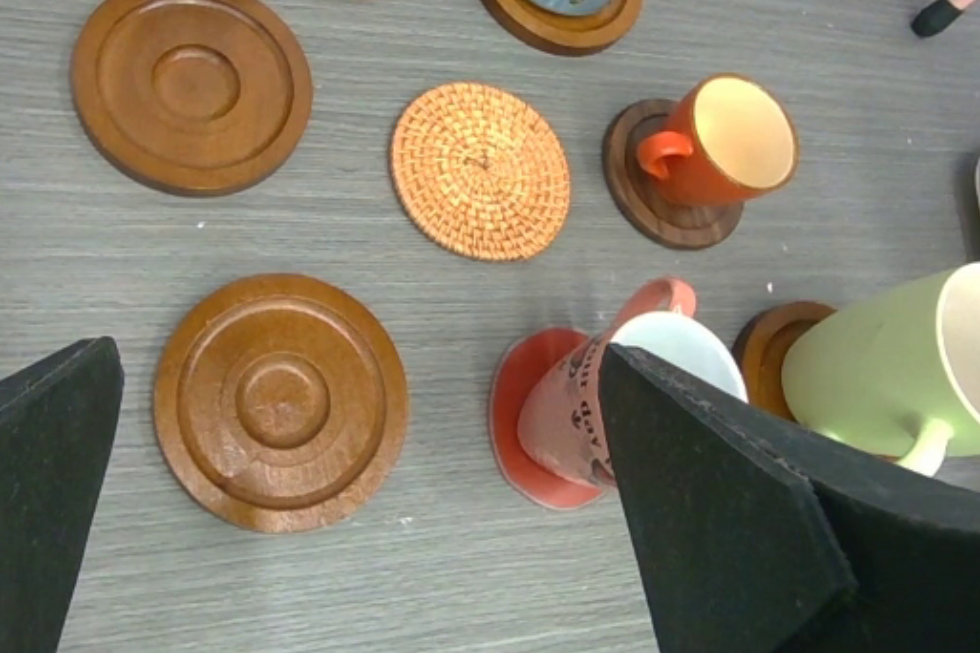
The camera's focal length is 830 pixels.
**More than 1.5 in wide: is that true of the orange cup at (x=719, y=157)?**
Yes.

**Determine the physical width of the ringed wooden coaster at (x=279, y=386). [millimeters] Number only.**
108

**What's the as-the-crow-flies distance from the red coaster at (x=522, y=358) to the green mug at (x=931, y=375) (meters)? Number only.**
0.170

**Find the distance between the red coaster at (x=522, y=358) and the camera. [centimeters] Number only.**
39.5

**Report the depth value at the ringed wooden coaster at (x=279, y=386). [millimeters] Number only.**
352

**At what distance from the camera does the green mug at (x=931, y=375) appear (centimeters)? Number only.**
34.0

